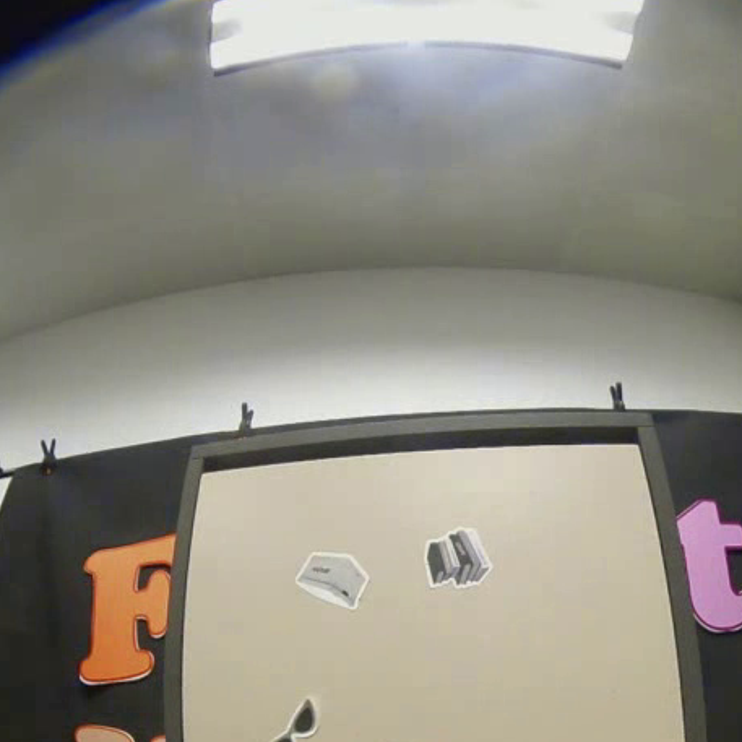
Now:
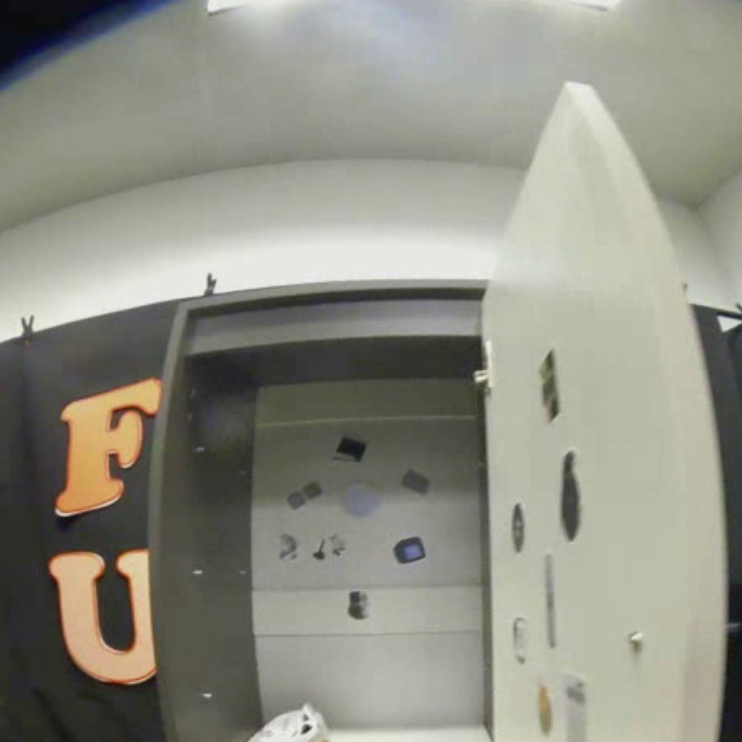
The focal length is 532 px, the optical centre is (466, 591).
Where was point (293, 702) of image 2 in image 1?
out of view
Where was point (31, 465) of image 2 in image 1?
[53, 617]
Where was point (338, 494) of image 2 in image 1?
hidden
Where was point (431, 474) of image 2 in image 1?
hidden
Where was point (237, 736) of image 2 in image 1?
out of view
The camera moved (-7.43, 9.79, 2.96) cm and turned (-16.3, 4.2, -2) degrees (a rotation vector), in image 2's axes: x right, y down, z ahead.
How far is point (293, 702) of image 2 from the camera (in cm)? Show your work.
In image 1: out of view, so can't triangulate
Estimated depth ≈ 74.7 cm
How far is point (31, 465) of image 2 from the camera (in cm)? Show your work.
In image 1: (53, 617)
Lens distortion: too large to triangulate
Estimated depth ≈ 75.4 cm
